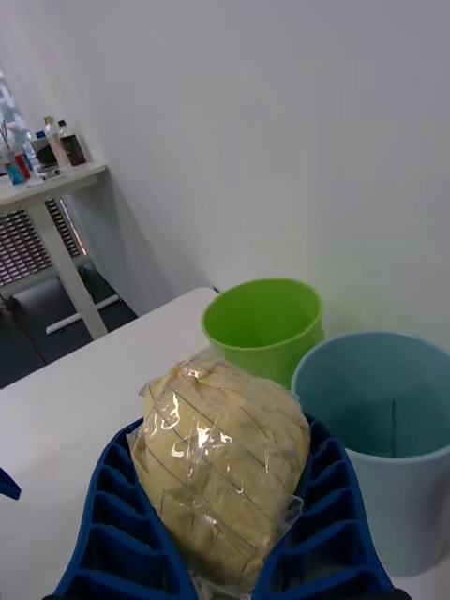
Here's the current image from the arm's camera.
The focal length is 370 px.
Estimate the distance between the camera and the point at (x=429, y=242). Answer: 41.6 cm, roughly.
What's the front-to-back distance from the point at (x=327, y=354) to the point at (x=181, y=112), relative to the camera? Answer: The gap is 34.1 cm.
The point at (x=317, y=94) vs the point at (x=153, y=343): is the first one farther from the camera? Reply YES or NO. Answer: NO
